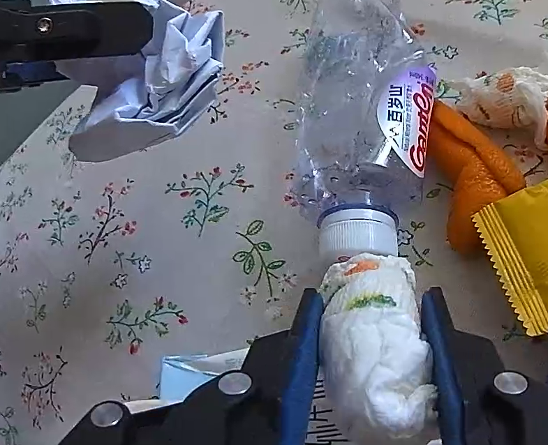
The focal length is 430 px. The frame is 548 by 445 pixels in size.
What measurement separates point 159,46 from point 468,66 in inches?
6.85

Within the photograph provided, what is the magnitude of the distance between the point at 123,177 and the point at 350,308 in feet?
0.697

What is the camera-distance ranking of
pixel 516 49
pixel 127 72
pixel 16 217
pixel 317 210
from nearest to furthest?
1. pixel 127 72
2. pixel 317 210
3. pixel 516 49
4. pixel 16 217

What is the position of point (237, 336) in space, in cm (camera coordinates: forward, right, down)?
(19.8, -1.9, 5.3)

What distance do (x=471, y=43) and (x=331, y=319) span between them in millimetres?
197

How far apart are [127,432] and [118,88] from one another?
121 mm

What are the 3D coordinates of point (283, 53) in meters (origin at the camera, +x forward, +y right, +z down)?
(0.282, 0.003, -0.116)

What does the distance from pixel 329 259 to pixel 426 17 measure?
18.5 cm

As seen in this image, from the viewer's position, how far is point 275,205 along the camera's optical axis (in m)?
0.223

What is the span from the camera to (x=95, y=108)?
0.147 meters

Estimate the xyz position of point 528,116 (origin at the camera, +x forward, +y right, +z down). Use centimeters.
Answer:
(16.9, 11.5, -4.9)

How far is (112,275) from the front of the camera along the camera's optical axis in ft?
0.798

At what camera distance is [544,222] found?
13.4 centimetres

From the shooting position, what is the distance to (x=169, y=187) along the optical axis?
0.258 metres

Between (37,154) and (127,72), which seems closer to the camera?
(127,72)

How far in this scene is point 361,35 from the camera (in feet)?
0.702

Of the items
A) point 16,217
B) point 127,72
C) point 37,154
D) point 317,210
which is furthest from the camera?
point 37,154

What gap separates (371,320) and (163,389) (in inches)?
3.85

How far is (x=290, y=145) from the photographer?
0.238 metres

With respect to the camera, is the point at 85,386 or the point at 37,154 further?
the point at 37,154

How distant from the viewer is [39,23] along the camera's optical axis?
0.351 ft

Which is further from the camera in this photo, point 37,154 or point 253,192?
point 37,154

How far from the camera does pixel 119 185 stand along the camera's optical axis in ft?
0.915
